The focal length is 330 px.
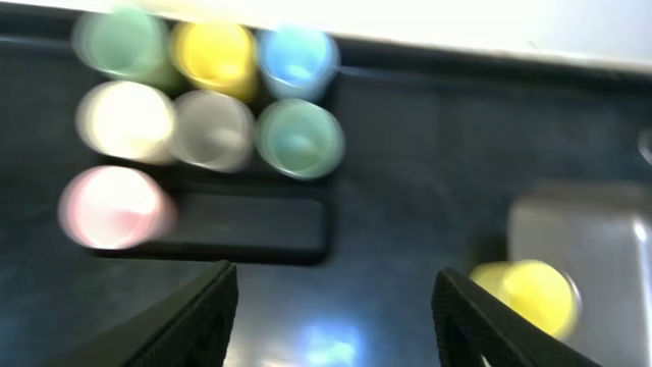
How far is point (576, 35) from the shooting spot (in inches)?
14.06

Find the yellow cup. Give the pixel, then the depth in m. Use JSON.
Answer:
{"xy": [528, 294], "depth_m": 0.349}

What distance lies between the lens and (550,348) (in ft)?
0.190

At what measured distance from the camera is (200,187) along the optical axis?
1.288 feet

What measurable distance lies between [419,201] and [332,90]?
184 millimetres

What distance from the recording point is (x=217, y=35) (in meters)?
0.344

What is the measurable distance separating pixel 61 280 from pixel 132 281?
74mm

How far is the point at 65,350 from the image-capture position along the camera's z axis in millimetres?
344

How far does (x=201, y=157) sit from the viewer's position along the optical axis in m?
0.342

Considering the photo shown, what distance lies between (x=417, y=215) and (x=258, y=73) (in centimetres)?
25.9

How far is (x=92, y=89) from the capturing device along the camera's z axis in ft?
1.300

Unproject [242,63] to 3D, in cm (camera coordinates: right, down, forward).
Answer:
(-8.0, -12.7, 34.6)

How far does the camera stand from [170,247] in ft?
1.236

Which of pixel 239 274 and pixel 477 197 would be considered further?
pixel 477 197

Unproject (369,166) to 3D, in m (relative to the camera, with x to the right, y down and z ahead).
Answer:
(0.065, -0.023, 0.426)

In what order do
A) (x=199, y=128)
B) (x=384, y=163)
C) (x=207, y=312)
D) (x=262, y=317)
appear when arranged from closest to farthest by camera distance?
(x=207, y=312) < (x=199, y=128) < (x=262, y=317) < (x=384, y=163)

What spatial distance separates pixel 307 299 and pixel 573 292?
0.355m

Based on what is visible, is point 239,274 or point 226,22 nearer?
point 226,22
